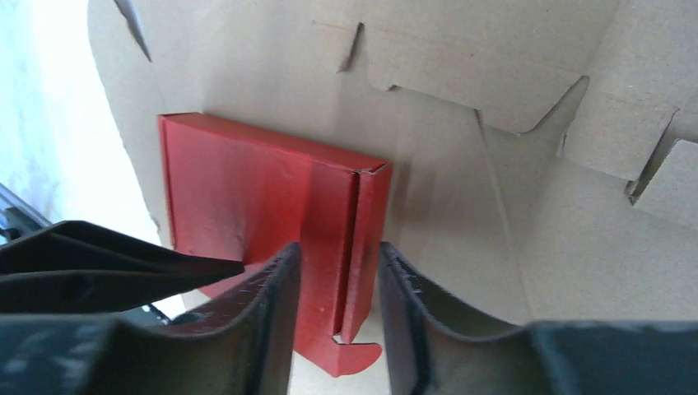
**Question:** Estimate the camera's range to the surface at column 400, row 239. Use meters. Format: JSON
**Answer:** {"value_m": 0.159}

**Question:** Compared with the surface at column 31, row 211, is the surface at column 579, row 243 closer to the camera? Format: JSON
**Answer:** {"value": true}

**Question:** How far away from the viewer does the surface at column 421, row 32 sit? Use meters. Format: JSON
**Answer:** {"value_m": 0.131}

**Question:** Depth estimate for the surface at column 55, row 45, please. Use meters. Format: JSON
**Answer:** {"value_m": 0.288}

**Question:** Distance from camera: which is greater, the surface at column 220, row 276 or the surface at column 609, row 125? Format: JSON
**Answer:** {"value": "surface at column 220, row 276"}

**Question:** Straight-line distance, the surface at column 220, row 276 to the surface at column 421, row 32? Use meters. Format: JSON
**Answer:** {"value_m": 0.133}

